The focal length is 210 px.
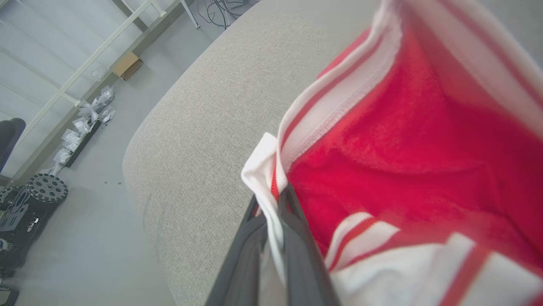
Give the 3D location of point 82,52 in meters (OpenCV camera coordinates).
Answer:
(-1.454, -0.901, 1.560)

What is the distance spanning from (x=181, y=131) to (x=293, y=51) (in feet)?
0.59

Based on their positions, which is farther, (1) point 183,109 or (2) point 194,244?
(1) point 183,109

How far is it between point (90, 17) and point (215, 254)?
7.174 ft

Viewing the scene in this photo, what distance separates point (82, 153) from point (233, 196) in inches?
75.55

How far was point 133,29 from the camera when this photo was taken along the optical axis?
5.491 feet

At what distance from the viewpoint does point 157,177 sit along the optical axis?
0.27 meters

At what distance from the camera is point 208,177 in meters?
0.22

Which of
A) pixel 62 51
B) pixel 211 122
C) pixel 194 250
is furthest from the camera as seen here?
pixel 62 51

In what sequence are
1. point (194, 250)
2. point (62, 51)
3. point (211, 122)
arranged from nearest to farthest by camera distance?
point (194, 250)
point (211, 122)
point (62, 51)

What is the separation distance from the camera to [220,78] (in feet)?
0.97

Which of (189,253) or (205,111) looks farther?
(205,111)

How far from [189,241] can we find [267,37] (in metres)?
0.27

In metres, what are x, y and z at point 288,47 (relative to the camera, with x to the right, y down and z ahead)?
(0.022, -0.148, 0.256)

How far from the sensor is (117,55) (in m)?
1.70

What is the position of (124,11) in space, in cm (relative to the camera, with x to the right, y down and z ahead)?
(-114.0, -122.6, 157.7)

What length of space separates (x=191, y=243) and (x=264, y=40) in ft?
0.90

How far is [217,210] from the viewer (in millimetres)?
196

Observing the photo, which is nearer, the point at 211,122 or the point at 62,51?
the point at 211,122

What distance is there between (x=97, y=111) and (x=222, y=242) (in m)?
2.01

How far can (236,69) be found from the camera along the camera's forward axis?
0.29 meters

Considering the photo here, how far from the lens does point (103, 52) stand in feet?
5.38

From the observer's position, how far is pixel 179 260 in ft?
0.63
